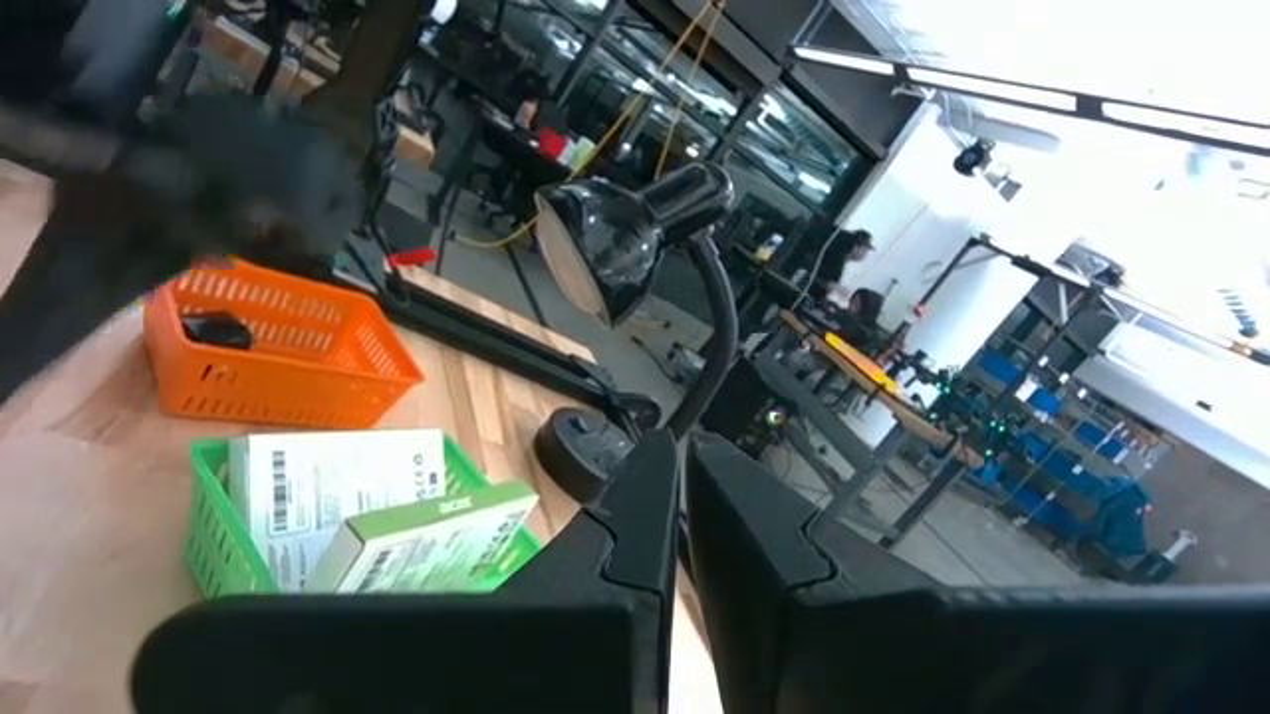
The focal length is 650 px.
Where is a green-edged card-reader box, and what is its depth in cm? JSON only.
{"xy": [421, 546], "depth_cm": 28.4}
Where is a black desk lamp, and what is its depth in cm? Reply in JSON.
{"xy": [610, 227], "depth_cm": 51.5}
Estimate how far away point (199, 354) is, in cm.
34.6
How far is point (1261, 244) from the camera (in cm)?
330.8
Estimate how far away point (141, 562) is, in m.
0.282
